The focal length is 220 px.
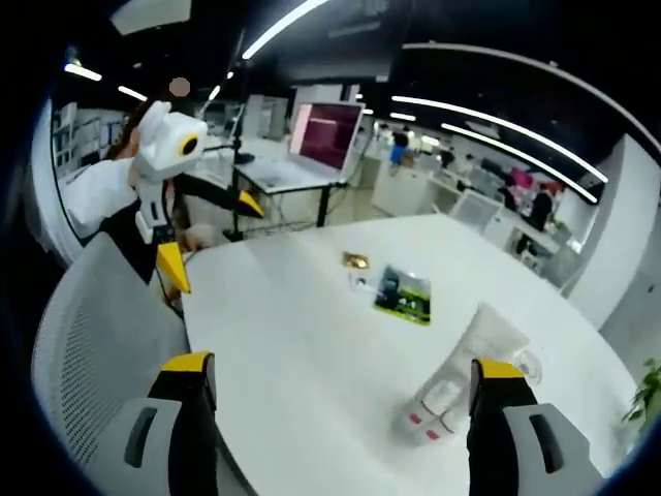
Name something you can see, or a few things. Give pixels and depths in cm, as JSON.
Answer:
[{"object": "pink laptop screen", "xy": [325, 134], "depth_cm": 62.6}]

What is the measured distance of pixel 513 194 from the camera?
2898 mm

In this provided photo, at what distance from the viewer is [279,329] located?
0.314 metres

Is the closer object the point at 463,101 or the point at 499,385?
the point at 499,385

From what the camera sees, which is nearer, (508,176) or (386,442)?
(386,442)

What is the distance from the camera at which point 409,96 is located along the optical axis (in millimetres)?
3406

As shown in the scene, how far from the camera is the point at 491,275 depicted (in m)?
0.614

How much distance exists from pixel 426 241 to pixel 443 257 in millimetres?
100

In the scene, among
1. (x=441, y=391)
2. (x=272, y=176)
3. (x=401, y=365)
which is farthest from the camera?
(x=272, y=176)

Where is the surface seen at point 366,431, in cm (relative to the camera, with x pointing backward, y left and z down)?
(-20.4, -2.6, 21.1)

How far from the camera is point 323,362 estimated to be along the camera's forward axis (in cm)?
28.3

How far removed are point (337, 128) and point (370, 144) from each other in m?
2.867

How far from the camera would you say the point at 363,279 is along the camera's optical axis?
0.462m

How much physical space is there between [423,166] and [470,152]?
5.327ft

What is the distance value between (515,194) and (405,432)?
4.187m

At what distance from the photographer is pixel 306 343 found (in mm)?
303

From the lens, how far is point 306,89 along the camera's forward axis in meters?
3.132

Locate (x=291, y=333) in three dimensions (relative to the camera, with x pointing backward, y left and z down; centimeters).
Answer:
(-31.3, 8.0, 11.5)
